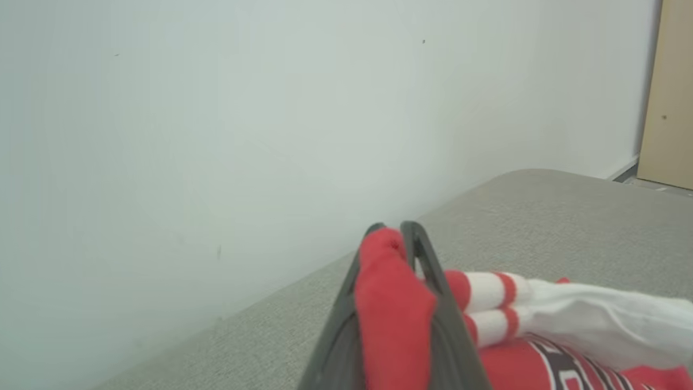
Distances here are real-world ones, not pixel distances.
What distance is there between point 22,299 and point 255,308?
25.8cm

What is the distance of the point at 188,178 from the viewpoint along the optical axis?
471mm

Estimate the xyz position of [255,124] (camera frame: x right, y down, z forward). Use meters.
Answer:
(-0.111, -0.086, 0.497)

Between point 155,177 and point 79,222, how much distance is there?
87mm

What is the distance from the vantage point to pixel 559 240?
38.2 cm

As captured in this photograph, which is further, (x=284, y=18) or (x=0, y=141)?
(x=284, y=18)

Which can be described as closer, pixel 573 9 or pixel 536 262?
pixel 536 262

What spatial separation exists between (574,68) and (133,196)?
876 millimetres

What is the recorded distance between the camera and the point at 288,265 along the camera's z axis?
0.565 m

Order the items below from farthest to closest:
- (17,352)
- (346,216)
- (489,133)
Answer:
(489,133)
(346,216)
(17,352)

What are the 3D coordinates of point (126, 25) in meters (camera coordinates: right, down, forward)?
(-0.216, -0.166, 0.409)

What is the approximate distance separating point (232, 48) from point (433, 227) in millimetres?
310

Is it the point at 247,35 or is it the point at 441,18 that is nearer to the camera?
the point at 247,35

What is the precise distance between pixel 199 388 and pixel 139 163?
269 millimetres

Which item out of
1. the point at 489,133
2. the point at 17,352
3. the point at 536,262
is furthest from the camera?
the point at 489,133

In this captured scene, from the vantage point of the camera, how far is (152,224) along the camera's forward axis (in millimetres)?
462

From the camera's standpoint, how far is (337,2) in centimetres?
51.3

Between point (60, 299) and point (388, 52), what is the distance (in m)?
0.506

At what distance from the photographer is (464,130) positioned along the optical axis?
68.5 centimetres

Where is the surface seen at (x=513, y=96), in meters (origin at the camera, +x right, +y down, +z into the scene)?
(0.324, -0.191, 0.732)

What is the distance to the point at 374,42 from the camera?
55.4 cm

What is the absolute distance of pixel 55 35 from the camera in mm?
383

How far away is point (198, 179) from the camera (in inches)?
18.77
